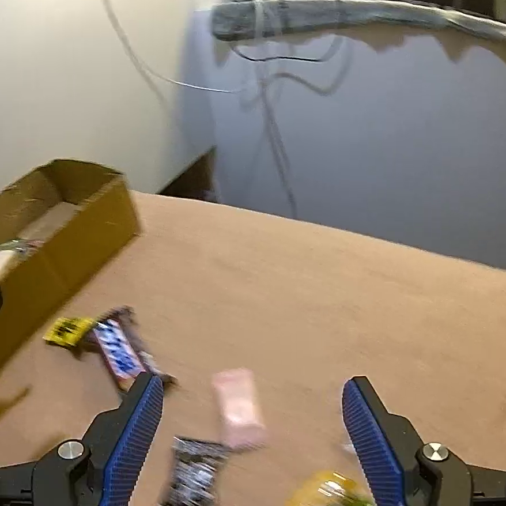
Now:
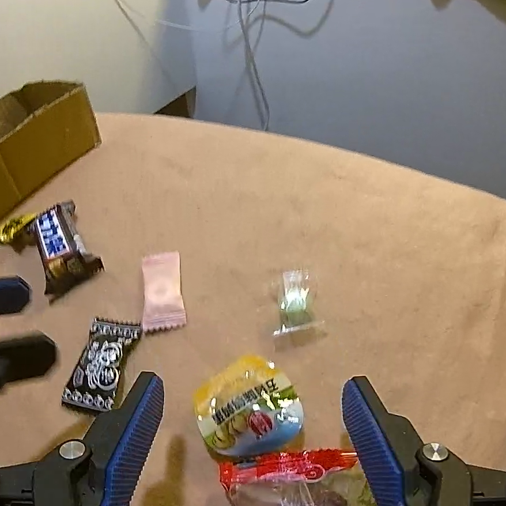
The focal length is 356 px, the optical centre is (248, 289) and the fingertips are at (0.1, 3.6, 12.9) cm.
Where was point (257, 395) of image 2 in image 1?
[339, 505]
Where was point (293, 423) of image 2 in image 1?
out of view
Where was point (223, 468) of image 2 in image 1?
out of view
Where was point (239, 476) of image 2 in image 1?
out of view
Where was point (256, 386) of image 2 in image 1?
[337, 497]
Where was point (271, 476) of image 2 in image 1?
out of view
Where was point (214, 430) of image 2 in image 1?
out of view
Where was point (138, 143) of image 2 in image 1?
[181, 235]
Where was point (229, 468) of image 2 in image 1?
out of view
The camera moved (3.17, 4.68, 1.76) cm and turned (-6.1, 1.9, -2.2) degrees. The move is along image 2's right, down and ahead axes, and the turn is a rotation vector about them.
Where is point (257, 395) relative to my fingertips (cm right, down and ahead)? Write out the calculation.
In image 1: (339, 505)
Lens distortion: too large to triangulate
Estimated depth ≈ 13.4 cm
Right of the camera = (x - centre x) × depth / focal length = (257 - 248) × 13.4 / 356 = 0.3 cm
Down from the camera = (y - centre y) × depth / focal length = (395 - 289) × 13.4 / 356 = 4.0 cm
Offset = (right, down, depth) - fingertips = (0.3, 4.0, 13.4) - (0.1, 3.6, 12.9) = (0.2, 0.4, 0.5) cm
Between the fingers? yes
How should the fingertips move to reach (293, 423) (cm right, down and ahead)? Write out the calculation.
In image 1: out of view, so can't triangulate
Estimated depth ≈ 12.8 cm
Right of the camera ≈ 1.7 cm
Down from the camera ≈ 5.1 cm
Offset = (right, down, depth) - fingertips = (1.7, 5.1, 12.8) - (0.1, 3.6, 12.9) = (1.6, 1.5, -0.1) cm
Between the fingers? maybe
